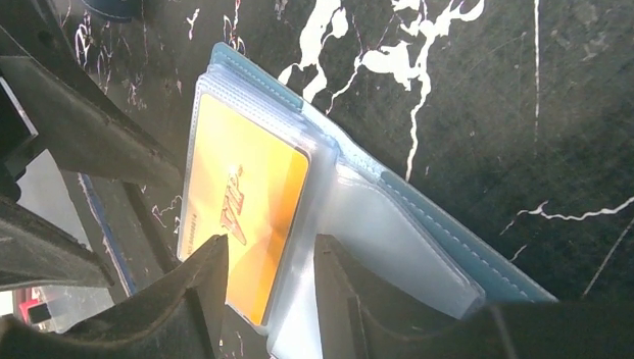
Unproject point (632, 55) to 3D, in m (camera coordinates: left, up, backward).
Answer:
(-0.061, 0.024, -0.091)

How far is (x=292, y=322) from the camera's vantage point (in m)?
0.168

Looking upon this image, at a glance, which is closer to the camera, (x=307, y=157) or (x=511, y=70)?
(x=511, y=70)

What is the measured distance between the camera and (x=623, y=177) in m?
0.096

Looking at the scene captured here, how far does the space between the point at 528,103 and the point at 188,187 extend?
0.132 m

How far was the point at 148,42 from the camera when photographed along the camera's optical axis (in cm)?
23.9

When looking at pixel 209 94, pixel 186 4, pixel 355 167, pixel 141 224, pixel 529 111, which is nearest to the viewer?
pixel 529 111

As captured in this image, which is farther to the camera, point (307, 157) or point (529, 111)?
point (307, 157)

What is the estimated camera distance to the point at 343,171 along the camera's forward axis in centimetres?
14.2

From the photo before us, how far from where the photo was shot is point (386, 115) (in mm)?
135

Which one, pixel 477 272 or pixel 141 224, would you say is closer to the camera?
pixel 477 272

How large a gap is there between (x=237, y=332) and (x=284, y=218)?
0.332 feet

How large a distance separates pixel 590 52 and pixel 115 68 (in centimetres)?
26.8

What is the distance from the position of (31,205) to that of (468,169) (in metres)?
0.659

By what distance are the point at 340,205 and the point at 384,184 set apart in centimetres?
1.6

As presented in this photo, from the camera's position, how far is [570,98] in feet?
0.329

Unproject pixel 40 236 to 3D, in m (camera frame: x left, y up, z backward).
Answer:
(0.091, -0.019, -0.137)

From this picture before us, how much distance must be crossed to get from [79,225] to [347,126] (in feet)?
1.228

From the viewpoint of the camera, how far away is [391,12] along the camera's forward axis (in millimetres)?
127

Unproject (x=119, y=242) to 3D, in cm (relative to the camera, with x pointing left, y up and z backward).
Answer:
(16.1, -5.1, -34.6)

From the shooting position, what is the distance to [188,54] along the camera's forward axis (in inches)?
8.28

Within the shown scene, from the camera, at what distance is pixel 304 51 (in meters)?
0.154

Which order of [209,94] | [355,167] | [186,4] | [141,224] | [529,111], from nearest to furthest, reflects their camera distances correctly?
[529,111]
[355,167]
[209,94]
[186,4]
[141,224]
